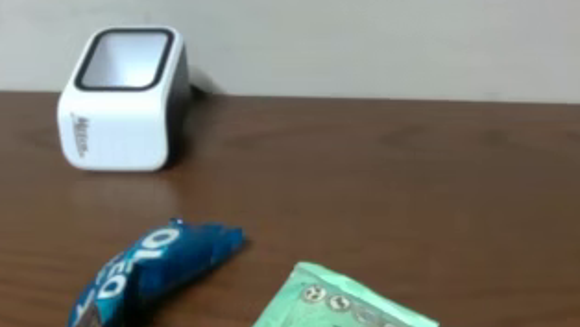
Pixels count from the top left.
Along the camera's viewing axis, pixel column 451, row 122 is 56 cm out.
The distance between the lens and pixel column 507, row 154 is 50 cm.
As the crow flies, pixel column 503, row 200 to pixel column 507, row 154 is 7 cm.
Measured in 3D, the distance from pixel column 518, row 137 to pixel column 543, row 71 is 9 cm.
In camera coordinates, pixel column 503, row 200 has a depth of 44 cm.
